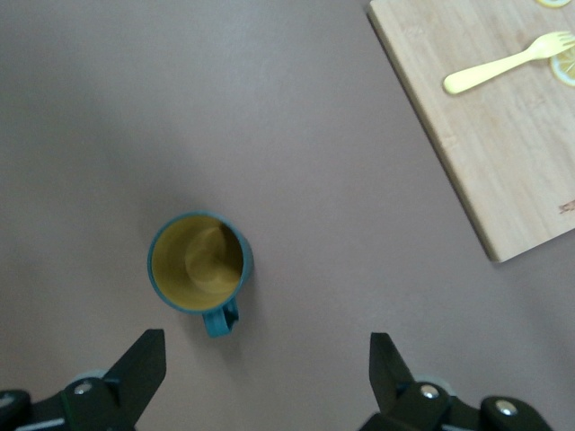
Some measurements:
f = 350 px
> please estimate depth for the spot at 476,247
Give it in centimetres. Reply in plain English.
The spot at 476,247 has a depth from the camera of 38.5 centimetres.
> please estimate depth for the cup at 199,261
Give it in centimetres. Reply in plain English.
The cup at 199,261 has a depth from the camera of 38.0 centimetres.
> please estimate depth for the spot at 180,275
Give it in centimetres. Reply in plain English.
The spot at 180,275 has a depth from the camera of 35.7 centimetres.
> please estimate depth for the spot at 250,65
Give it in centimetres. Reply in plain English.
The spot at 250,65 has a depth from the camera of 40.5 centimetres.
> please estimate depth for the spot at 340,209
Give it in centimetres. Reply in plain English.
The spot at 340,209 has a depth from the camera of 38.8 centimetres.
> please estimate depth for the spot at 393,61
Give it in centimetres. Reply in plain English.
The spot at 393,61 has a depth from the camera of 40.1 centimetres.
